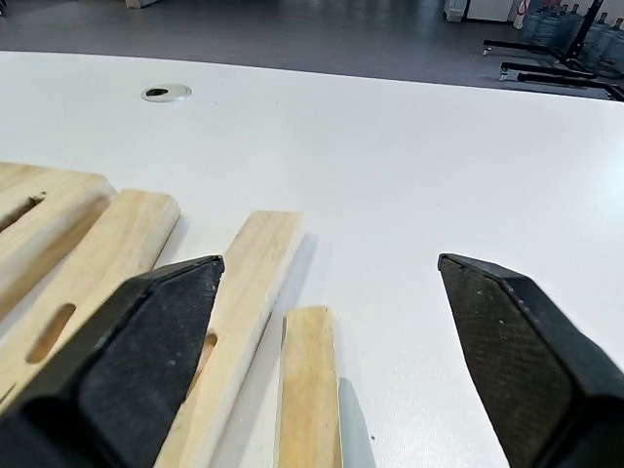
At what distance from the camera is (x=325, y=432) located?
0.396 feet

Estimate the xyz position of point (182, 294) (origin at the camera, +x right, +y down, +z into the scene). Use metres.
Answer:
(-0.037, 0.012, 0.077)

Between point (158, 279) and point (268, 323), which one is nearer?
point (158, 279)

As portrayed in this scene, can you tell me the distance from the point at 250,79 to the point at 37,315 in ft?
1.29

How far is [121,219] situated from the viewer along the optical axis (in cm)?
19.1

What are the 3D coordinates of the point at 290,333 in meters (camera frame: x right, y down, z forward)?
(-0.018, 0.045, 0.152)

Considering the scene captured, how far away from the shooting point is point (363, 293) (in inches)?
7.30

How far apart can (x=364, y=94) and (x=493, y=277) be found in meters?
0.40

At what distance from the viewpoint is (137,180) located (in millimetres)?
255

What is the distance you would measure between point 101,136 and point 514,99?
50.9 cm

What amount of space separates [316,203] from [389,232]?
65 millimetres

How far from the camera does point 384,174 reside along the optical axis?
0.28 m

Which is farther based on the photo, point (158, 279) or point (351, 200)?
point (351, 200)

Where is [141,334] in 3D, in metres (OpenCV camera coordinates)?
(-0.038, 0.018, 0.061)

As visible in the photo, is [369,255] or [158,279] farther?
[369,255]

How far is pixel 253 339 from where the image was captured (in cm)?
15.3

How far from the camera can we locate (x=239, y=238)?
19.1cm

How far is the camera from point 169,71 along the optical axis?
436 millimetres

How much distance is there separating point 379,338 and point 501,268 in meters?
0.10

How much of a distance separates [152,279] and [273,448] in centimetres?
10.1

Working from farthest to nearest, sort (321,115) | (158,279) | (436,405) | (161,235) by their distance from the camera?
(321,115), (161,235), (436,405), (158,279)

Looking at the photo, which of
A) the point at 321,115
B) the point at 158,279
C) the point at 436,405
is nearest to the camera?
the point at 158,279

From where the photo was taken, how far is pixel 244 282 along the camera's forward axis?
0.560ft
